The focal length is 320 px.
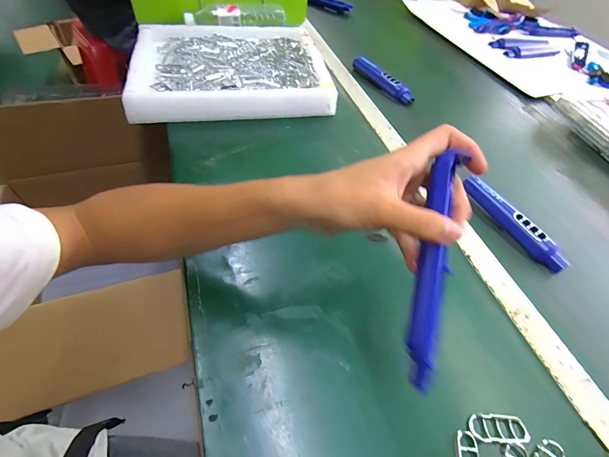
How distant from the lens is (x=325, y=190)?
0.791 ft

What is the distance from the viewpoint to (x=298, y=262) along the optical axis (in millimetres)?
390

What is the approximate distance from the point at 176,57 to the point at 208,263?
0.460m

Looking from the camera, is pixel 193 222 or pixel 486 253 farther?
pixel 486 253

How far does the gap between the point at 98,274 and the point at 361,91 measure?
2.106 feet

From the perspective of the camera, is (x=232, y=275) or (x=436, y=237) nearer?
(x=436, y=237)

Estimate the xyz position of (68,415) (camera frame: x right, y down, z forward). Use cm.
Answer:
(-39.5, 31.3, 54.4)

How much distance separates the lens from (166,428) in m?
0.574

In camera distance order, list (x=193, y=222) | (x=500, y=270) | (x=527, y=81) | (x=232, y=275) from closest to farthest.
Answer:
(x=193, y=222) < (x=232, y=275) < (x=500, y=270) < (x=527, y=81)

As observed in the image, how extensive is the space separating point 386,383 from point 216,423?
161mm

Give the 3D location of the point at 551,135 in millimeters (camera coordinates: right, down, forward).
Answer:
(504, -190, 662)

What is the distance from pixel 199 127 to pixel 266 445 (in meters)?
0.487

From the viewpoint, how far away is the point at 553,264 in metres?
0.429

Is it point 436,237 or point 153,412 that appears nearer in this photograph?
point 436,237

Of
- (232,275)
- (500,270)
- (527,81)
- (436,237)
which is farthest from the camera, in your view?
(527,81)

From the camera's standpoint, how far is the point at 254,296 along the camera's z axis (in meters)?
0.365

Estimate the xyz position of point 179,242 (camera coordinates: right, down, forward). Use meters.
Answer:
(-0.114, 0.013, 0.296)

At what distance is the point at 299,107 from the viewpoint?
575 millimetres

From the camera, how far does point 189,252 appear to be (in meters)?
0.314

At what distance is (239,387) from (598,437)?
0.341 m

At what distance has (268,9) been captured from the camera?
75.7cm

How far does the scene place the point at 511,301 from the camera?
389 millimetres

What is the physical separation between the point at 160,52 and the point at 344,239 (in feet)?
1.836
